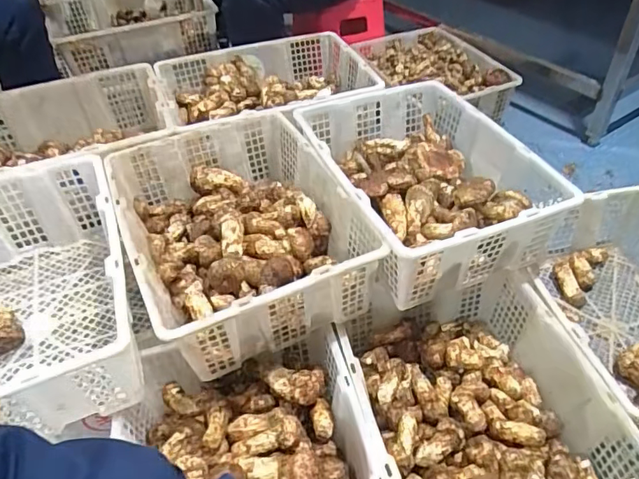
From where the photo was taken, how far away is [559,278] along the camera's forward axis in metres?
1.040

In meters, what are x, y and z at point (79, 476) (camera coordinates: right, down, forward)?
(-0.142, 0.141, 0.307)

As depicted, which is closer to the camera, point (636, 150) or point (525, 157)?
point (525, 157)

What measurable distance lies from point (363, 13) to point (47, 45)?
879 mm

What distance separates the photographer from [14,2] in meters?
1.086

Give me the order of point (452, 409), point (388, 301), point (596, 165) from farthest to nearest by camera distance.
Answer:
point (596, 165) > point (388, 301) > point (452, 409)

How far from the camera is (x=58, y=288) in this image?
912mm

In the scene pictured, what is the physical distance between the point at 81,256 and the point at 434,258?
654 mm

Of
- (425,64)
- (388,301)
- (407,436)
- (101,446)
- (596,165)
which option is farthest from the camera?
(425,64)

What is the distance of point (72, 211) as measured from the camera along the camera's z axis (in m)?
0.964

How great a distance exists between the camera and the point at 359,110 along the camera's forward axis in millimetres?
1052

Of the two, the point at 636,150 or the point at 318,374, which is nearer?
the point at 318,374

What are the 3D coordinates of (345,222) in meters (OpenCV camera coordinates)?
(0.045, -0.029, 0.861)

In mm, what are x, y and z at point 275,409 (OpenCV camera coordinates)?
(-68, 266, 791)

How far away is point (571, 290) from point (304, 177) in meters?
0.602

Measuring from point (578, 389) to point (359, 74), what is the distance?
813 mm

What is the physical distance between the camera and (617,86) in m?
1.279

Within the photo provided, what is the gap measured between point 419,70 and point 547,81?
37.9cm

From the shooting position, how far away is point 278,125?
3.298ft

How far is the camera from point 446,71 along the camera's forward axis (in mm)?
1506

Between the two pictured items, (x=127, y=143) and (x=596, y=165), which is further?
(x=596, y=165)

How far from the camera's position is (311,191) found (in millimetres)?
932

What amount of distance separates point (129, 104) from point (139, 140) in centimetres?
27.9
